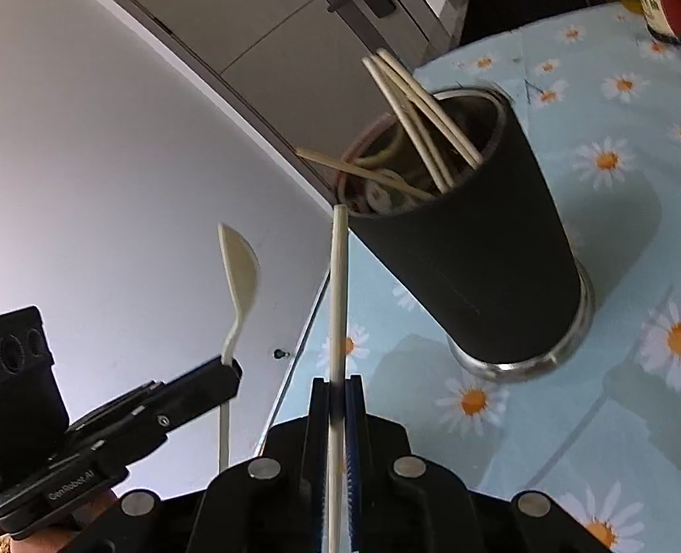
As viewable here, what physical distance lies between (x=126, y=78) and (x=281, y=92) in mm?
624

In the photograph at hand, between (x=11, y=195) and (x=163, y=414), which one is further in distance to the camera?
(x=11, y=195)

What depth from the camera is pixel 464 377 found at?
28.4cm

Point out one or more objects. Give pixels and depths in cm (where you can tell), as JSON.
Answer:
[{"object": "cup", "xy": [475, 249], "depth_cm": 17.8}, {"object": "daisy tablecloth", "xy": [666, 420], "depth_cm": 16.7}, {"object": "single cream chopstick", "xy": [337, 300]}]

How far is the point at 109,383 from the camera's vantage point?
115.9 cm

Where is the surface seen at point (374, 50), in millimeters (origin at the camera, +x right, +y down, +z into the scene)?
(114, -749, 1186)

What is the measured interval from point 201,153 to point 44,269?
30.20 inches

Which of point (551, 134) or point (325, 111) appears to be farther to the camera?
point (325, 111)

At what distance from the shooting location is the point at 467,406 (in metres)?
0.268

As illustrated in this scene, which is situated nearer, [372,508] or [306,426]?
[372,508]

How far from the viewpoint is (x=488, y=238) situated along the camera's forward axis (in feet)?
0.572

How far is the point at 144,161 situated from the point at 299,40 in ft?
2.331

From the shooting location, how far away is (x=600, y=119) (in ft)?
1.076

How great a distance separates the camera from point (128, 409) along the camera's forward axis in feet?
0.651

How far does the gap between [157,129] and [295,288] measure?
2.988 ft

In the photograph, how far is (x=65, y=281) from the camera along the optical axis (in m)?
1.085

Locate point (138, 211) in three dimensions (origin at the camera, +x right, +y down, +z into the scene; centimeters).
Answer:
(-72.1, -23.7, 130.0)

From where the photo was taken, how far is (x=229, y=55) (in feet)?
4.432
